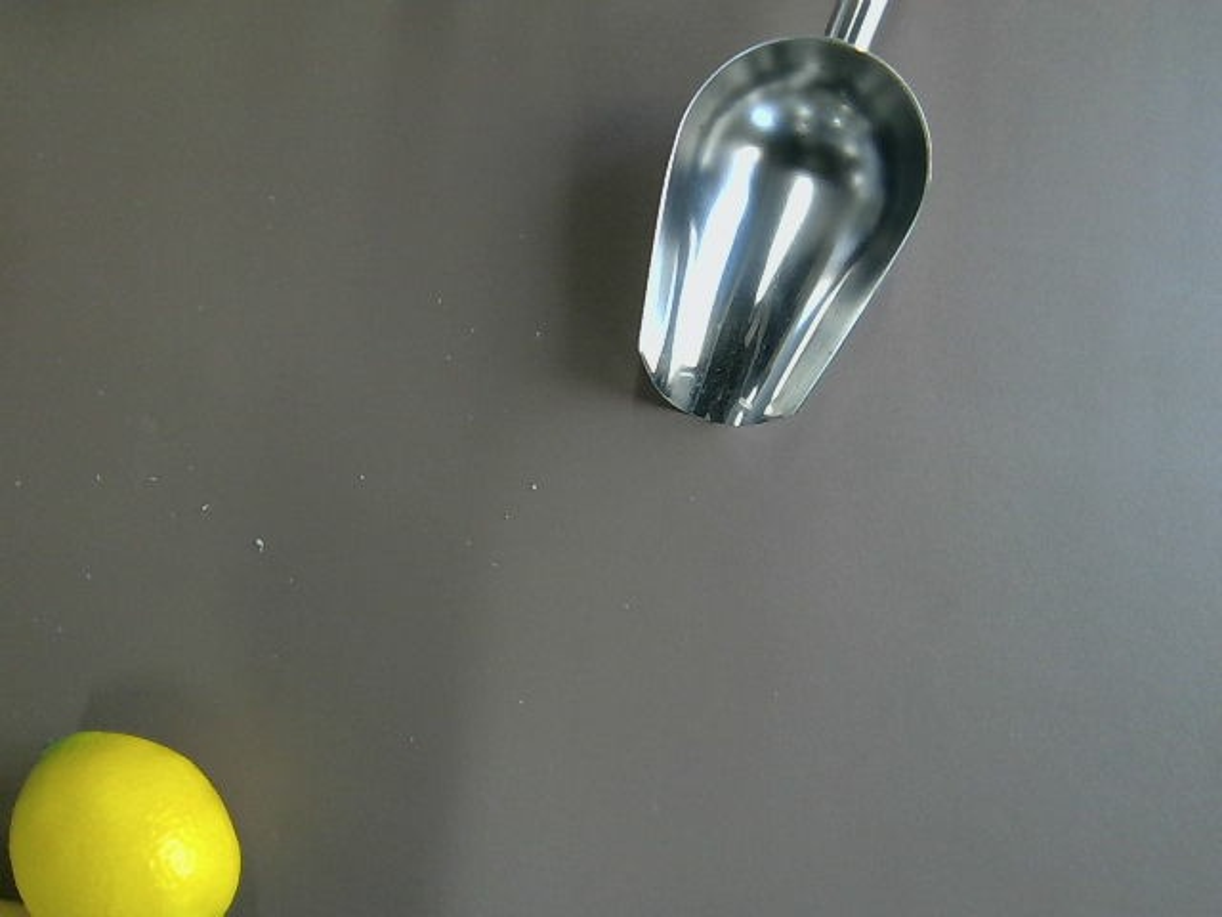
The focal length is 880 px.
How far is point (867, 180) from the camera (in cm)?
34.7
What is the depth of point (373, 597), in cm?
35.8
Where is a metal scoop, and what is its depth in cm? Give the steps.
Position in the image: (783, 230)
Edges: (664, 175), (904, 240)
Span in pixels = sqrt((904 - 664)^2 + (240 - 175)^2) = 249 px
Actual span ≈ 9.6 cm
Depth = focal length * actual span / span in pixels = 880 * 9.6 / 249 = 33.9 cm
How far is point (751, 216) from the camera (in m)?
0.358
